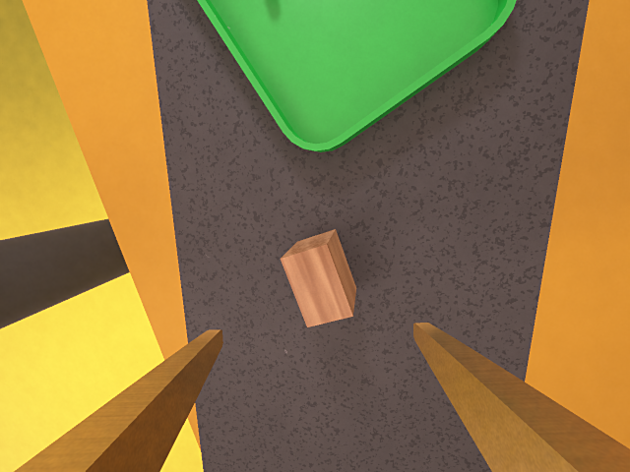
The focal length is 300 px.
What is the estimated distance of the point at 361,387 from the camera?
0.755 feet

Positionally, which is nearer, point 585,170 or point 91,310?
point 585,170

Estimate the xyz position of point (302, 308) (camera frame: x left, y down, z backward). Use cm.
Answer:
(0.7, 4.3, -17.8)

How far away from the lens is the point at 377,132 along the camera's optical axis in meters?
0.187

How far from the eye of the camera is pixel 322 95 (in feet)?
0.608

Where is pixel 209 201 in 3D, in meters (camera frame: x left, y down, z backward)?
(0.077, -0.026, -0.218)

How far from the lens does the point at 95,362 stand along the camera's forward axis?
3.805ft

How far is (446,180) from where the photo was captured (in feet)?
0.610

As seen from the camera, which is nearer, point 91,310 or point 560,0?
point 560,0

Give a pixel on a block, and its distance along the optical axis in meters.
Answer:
(320,278), 0.171 meters

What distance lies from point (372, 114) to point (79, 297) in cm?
133.0

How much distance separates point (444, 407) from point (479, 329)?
0.068m

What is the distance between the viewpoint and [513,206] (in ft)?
0.598

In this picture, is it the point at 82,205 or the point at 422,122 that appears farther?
the point at 82,205

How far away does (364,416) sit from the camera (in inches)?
9.26

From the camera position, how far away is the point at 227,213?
21.8 centimetres

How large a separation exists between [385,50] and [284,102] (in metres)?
0.066

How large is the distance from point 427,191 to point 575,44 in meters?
0.104
